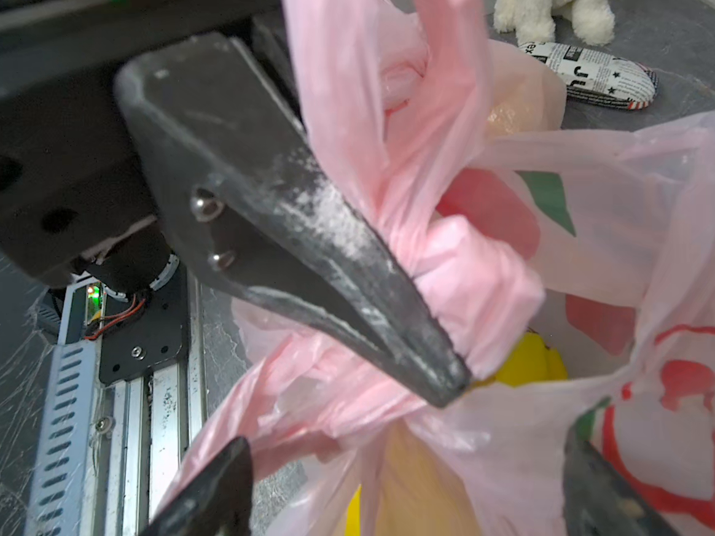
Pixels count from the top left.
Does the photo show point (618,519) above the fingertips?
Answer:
Nope.
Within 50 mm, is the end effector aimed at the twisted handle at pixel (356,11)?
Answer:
Nope.
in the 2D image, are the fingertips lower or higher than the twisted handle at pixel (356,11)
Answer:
Lower.
